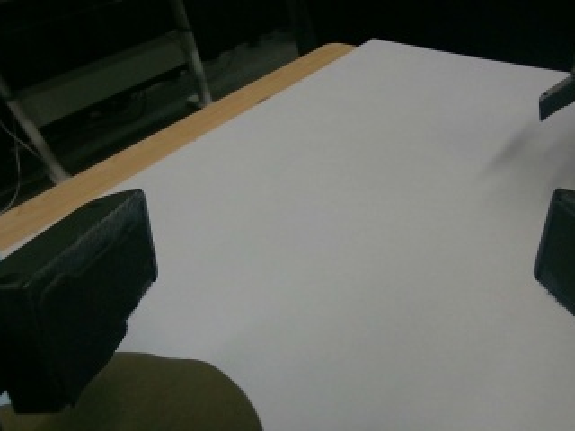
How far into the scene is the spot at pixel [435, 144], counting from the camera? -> Around 43.3 centimetres
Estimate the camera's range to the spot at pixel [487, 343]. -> Around 25.7 centimetres
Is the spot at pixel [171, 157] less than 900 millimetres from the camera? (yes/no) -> Yes
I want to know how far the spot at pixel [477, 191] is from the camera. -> Around 37.0 centimetres
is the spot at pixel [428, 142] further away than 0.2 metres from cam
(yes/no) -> Yes
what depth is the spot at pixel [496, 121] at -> Around 44.9 centimetres
